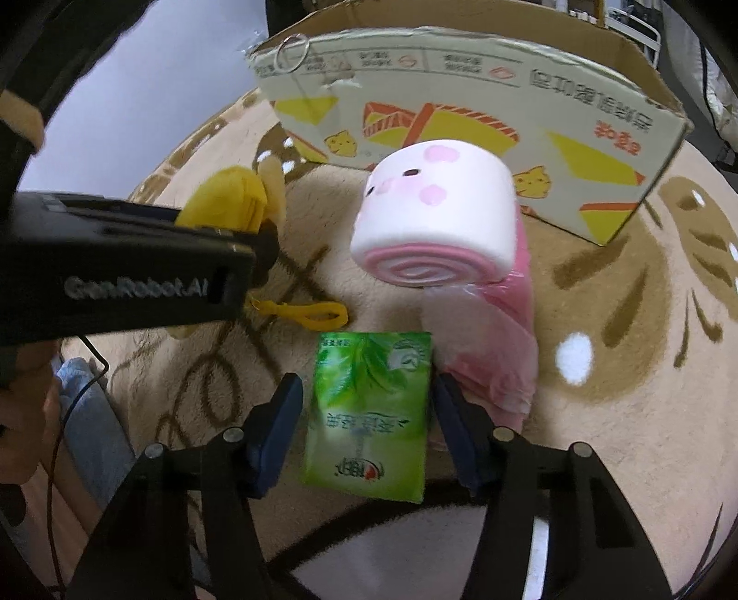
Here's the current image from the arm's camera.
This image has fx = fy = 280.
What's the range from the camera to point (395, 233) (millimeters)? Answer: 106 millimeters
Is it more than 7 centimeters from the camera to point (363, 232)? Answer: yes
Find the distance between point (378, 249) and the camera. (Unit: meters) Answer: 0.119 meters
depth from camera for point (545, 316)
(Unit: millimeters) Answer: 135 millimeters
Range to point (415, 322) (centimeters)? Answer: 15.0 centimeters
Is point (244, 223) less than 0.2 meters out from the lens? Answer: yes
